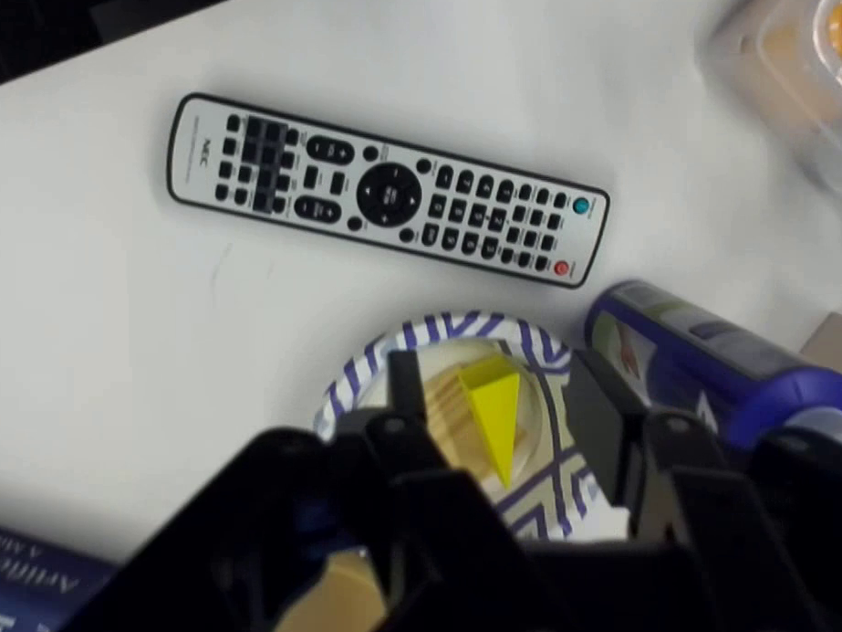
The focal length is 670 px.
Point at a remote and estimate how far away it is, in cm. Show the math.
Pixel: (270, 166)
Endpoints: (169, 142), (599, 245)
Span in the image = sqrt((599 - 169)^2 + (245 - 142)^2) = 442 px
True span: about 21.4 cm
Distance from the camera = focal length * true span / span in the image = 670 * 21.4 / 442 = 32.4 cm
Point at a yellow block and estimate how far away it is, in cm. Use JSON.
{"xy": [489, 378], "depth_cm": 34.0}
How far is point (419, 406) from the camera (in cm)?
13.6
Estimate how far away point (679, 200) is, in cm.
35.4
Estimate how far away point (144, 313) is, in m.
0.34
